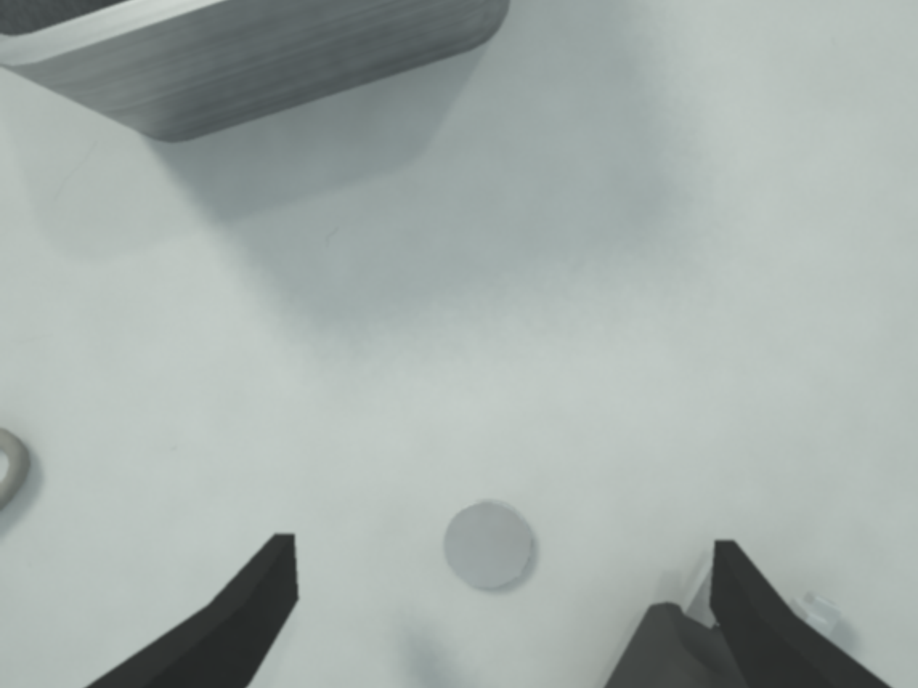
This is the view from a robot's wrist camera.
> In the wrist view, how should the gripper be shifted to sit in line with the plug? No need to be exact. Tell me briefly.
3 centimetres to the right and 1 centimetre down should do it.
> Give the along-axis distance from the fingertip plane to the coin. No need to be exact. Tell me briefly.
The coin is 2 centimetres ahead.
> In this wrist-cam shot, is point (363, 355) on the left or the right side of the fingers? Tell me briefly.
From what I can see, left.
> How far forward of the tool tip is point (610, 271), along the tool axis? No need to be exact. Tell me briefly.
Around 3 centimetres forward.
> From the hand camera, give point (865, 175)'s vertical offset from the gripper centerline. No need to be exact. Tell me briefly.
About 8 centimetres up.
> Advance the TCP 1 centimetre along its approach direction: would it remain short of point (363, 355)?
Yes
> how far in front of the tool tip is point (865, 175), along the approach
No need to be exact. Tell me briefly.
3 centimetres.
